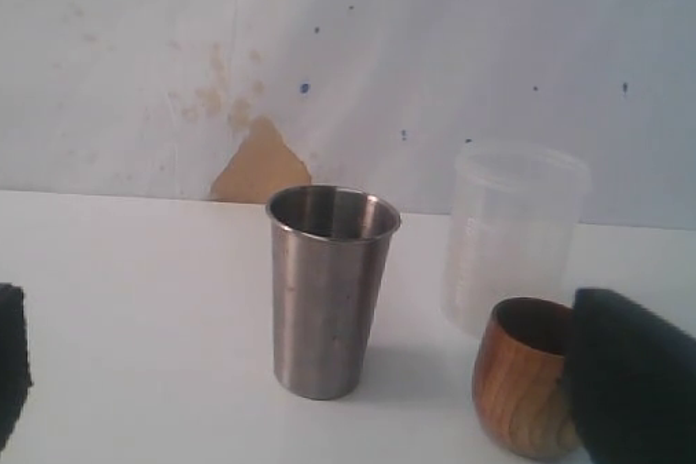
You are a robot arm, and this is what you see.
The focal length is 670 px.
The fingertips would draw even with the wooden cup located at x=522, y=371 after a forward move of 9 in.
To point right at the wooden cup located at x=522, y=371, I need to shift 5 in to the right and 7 in down.
